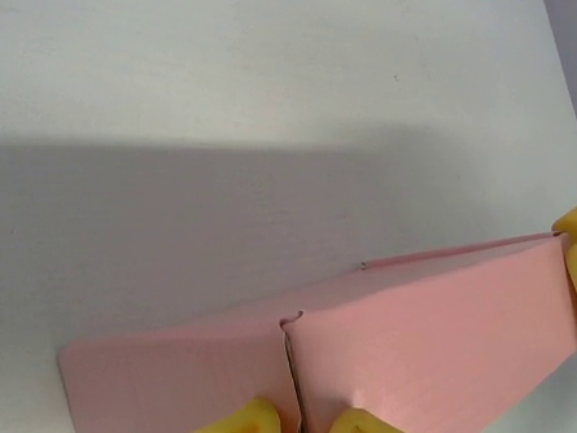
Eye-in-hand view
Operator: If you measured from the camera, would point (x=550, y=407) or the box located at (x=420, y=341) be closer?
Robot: the box located at (x=420, y=341)
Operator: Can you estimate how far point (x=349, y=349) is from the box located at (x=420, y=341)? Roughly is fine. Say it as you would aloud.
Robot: one inch
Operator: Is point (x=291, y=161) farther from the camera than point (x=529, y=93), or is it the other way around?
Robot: point (x=529, y=93)
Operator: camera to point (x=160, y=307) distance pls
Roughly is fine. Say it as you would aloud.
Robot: seven inches
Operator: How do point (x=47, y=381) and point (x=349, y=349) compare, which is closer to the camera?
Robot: point (x=349, y=349)
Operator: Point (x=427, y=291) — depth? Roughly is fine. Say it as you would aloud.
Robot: five inches
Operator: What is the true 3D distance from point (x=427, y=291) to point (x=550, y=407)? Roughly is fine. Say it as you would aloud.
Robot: twelve inches
